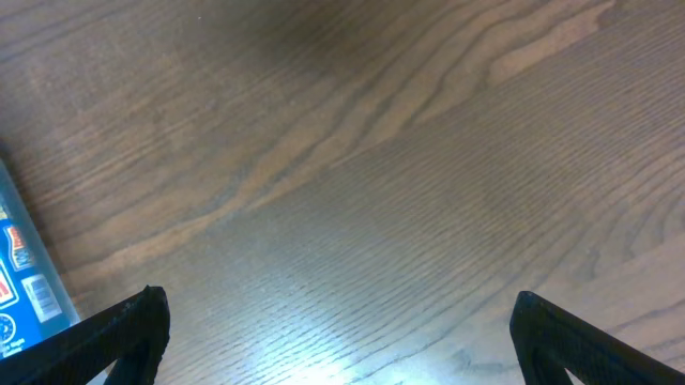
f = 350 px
Estimate how far from the lens point <284, 51> is.
Answer:
0.278 m.
what is distance of point <152, 263> to the camera
Answer:
0.279 m.
Which is the more distant of point <148, 357> and point <103, 101>?
Answer:
Point <103, 101>.
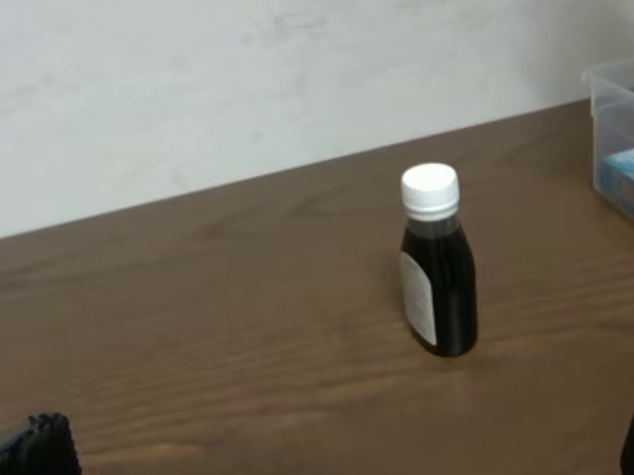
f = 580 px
Estimate how far from the lens point <230, 415> is.
Answer:
0.337 m.
what is distance of point <262, 434> to the camera
Answer:
0.320 m.
Which is the more distant of point <528, 296> and point <608, 362>?
Answer:
Point <528, 296>.
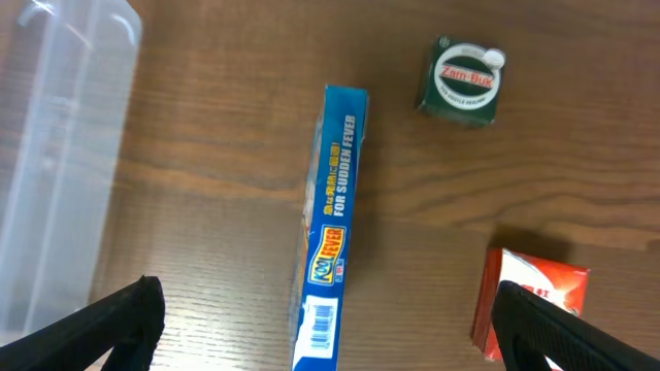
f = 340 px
Estimate how far from the lens point <102, 86> is.
Answer:
0.293 m.
what is distance of point <170, 124> to the camera
Answer:
0.294 m.
Which is the more distant of point <458, 172> and point <319, 343>?
Answer:
Point <458, 172>.
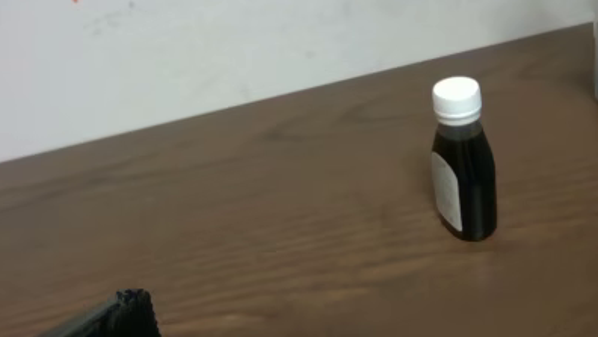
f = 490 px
Estimate how far from the lens point <70, 83> is.
Answer:
0.607 m.
what is distance of point <147, 265> to the camera
Answer:
0.413 m.
Which is the more distant of point <428, 53> and point <512, 135>?
Answer:
Point <428, 53>.
